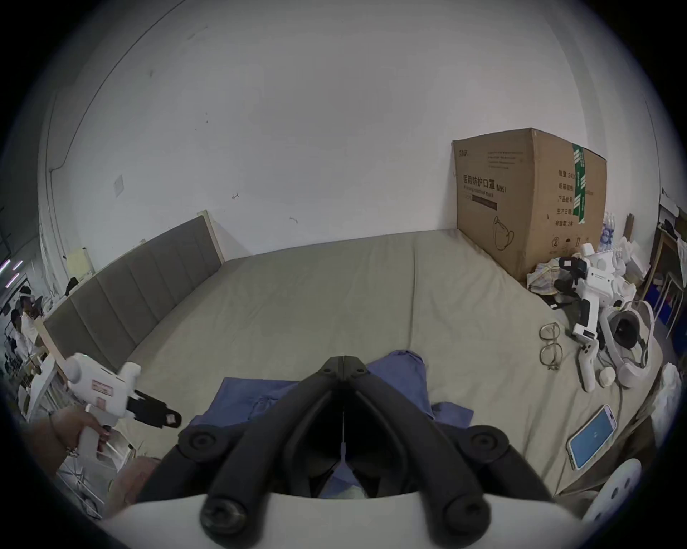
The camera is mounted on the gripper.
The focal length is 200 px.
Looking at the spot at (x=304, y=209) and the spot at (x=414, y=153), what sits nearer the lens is the spot at (x=414, y=153).
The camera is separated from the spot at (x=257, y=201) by 105.7 cm.
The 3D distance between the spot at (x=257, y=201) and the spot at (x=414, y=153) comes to 89.7 cm.
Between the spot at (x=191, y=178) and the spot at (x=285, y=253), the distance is 84.3 cm.
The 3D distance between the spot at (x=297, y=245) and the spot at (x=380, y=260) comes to 57.2 cm.
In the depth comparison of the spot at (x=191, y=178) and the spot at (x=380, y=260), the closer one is the spot at (x=380, y=260).
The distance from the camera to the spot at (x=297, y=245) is 117.4 cm.
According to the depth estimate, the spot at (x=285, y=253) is 110.7 cm from the camera.
